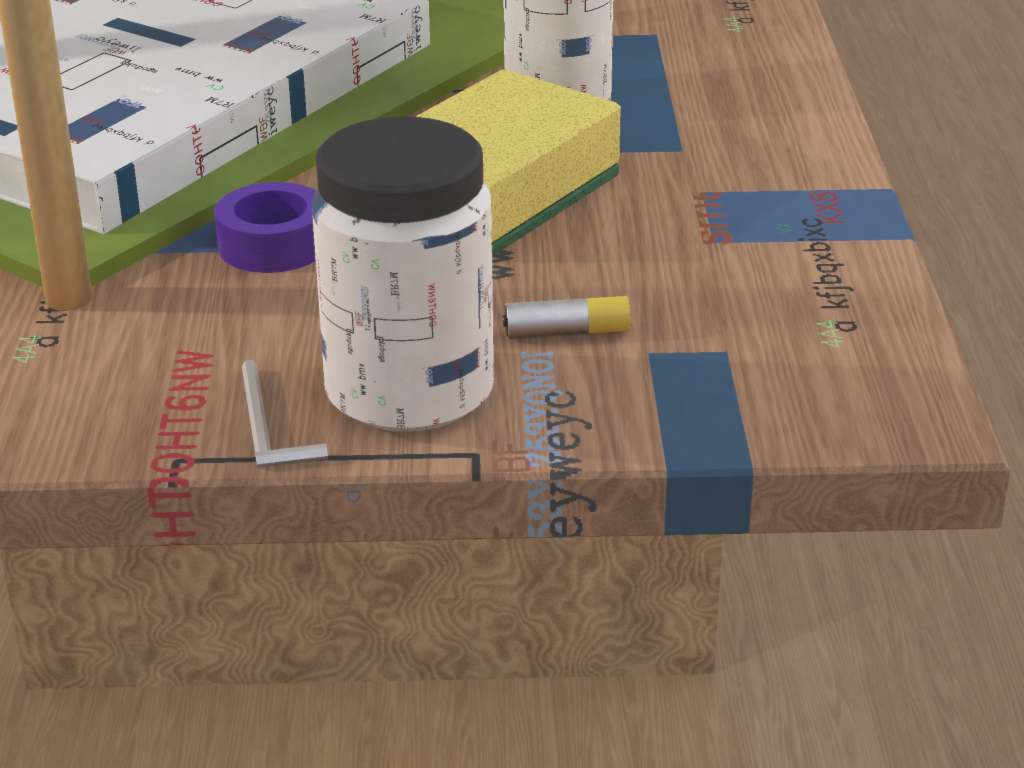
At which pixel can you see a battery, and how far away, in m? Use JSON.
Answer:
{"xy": [567, 317], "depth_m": 0.783}

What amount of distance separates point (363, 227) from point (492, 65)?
349 mm

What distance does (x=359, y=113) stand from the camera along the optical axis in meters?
0.95

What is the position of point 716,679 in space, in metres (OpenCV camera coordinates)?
(0.182, 0.263, 1.733)

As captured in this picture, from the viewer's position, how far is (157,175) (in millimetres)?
869

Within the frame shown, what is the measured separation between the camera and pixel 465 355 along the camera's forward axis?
0.72m

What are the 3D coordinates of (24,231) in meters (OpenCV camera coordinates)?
(-0.214, -0.067, 0.853)

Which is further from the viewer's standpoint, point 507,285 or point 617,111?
point 617,111

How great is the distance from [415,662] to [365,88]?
0.84 metres

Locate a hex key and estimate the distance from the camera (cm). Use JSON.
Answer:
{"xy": [261, 429], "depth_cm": 72.7}

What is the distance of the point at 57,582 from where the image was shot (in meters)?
1.67

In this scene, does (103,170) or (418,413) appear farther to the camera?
(103,170)

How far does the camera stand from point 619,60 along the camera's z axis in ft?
3.36

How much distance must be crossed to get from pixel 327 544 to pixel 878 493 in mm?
982

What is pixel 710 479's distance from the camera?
0.71 metres

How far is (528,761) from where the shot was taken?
1.65m

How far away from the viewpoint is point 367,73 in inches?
38.74

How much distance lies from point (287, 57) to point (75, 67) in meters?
0.10

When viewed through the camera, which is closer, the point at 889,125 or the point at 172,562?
the point at 172,562
